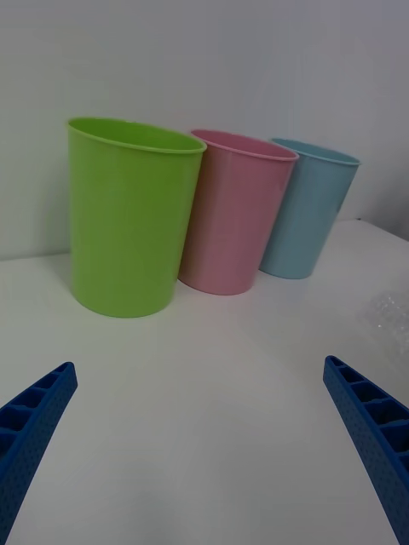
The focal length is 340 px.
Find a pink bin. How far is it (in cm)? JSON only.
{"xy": [233, 212], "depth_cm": 45.0}
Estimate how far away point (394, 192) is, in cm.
105.0
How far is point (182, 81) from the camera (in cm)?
48.4
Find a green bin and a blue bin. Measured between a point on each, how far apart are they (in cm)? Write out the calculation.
Green bin: at (128, 212), depth ≈ 35.4 cm
Blue bin: at (309, 209), depth ≈ 55.7 cm
Difference in the image plane ≈ 26.1 cm
Depth difference = 55.7 - 35.4 = 20.3 cm
Straight-line distance = √(difference in the image plane² + depth difference²) = √(26.1² + 20.3²) = 33.1 cm
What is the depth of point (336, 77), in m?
0.670
